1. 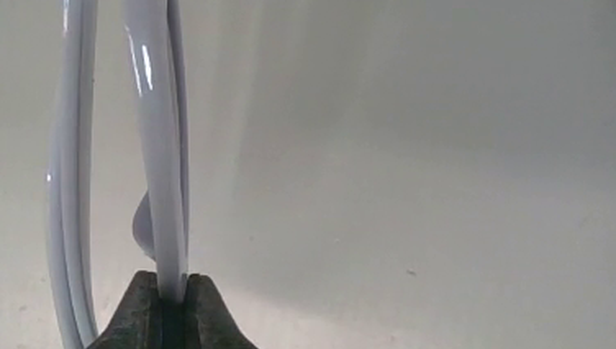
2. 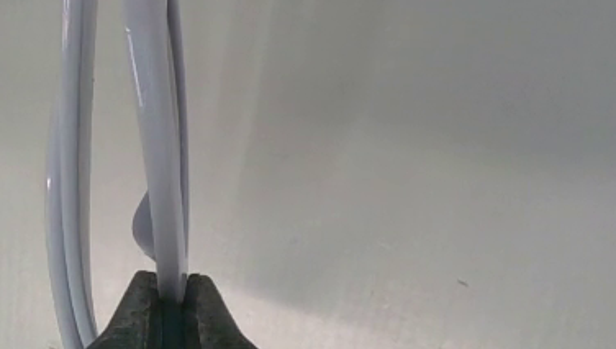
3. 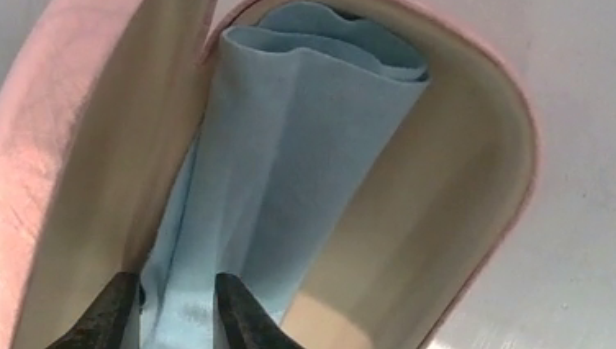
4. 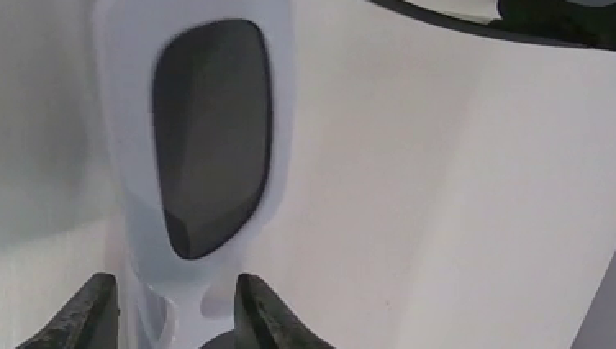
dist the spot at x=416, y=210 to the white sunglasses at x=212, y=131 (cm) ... 12.7
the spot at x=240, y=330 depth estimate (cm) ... 12.6
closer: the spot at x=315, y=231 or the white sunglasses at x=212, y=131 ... white sunglasses at x=212, y=131
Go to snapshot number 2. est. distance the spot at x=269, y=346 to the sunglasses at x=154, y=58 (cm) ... 16.2
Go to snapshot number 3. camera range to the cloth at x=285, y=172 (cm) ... 13.2
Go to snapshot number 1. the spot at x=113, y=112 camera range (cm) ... 24.3
